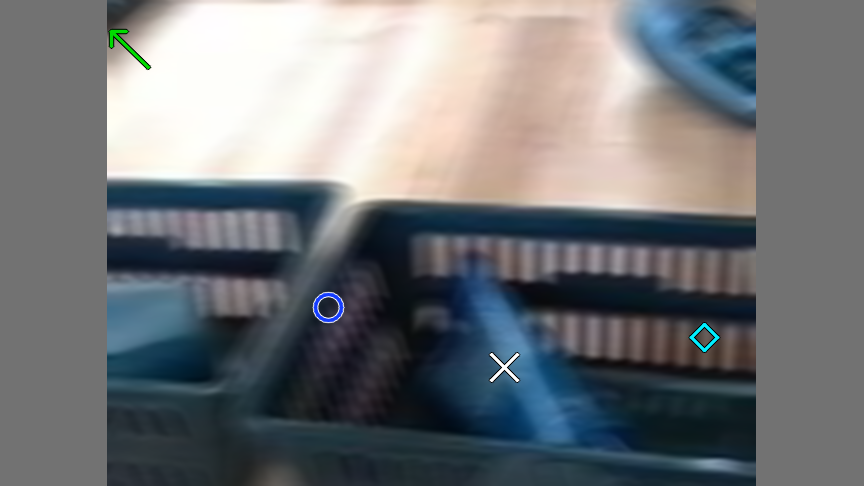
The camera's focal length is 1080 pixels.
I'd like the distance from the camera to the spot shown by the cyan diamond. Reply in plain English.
Estimated at 335 millimetres.
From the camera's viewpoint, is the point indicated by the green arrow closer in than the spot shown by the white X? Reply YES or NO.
NO
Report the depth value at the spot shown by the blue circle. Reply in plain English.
Estimated at 315 millimetres.
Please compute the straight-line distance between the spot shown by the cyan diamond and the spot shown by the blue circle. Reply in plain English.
Best guess: 118 millimetres.
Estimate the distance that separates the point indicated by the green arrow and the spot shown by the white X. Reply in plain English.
Just about 476 millimetres.
